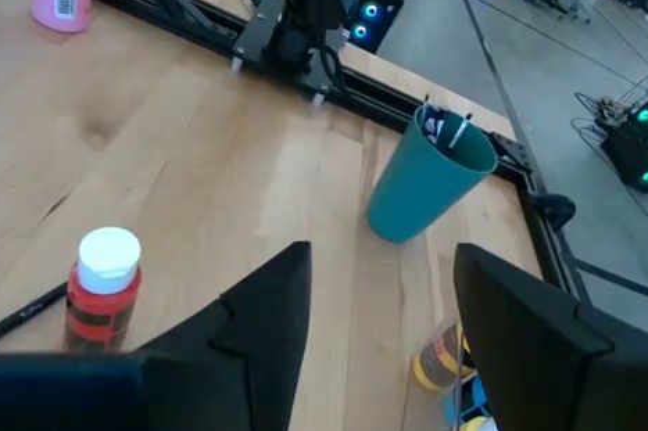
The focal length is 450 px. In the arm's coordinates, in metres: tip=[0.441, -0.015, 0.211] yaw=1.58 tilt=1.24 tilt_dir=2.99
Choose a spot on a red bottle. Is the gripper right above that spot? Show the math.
Red bottle: at (106, 272)
Going straight down, the gripper lands: below the image
Offset right in the image ≈ -0.078 m
Offset up in the image ≈ 0.061 m
Image right, in the arm's axes = (cos(yaw), sin(yaw)) = (cos(1.58), sin(1.58)) = (-0.009, 1.000)
Image up, in the arm's axes = (-sin(yaw), cos(yaw)) = (-1.000, -0.009)
Move = offset right × image right + offset up × image up = -0.078 × (-0.009, 1.000) + 0.061 × (-1.000, -0.009) = (-0.060, -0.079) m
New position = tip + move = (0.441, -0.015) + (-0.060, -0.079) = (0.381, -0.094) m
Distance to move = √((-0.060)² + (-0.079)²) = 0.099 m
Lined up (within 0.02 m)? 0.099 ≥ 0.02, so no
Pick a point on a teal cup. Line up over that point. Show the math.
Teal cup: at (429, 175)
Going straight down, the gripper lands: below the image
Offset right in the image ≈ 0.121 m
Offset up in the image ≈ 0.223 m
Image right, in the arm's axes = (cos(yaw), sin(yaw)) = (cos(1.58), sin(1.58)) = (-0.009, 1.000)
Image up, in the arm's axes = (-sin(yaw), cos(yaw)) = (-1.000, -0.009)
Move = offset right × image right + offset up × image up = 0.121 × (-0.009, 1.000) + 0.223 × (-1.000, -0.009) = (-0.224, 0.119) m
New position = tip + move = (0.441, -0.015) + (-0.224, 0.119) = (0.217, 0.104) m
Distance to move = √((-0.224)² + 0.119²) = 0.254 m
Already lined up (within 0.02 m)? 0.254 ≥ 0.02, so no
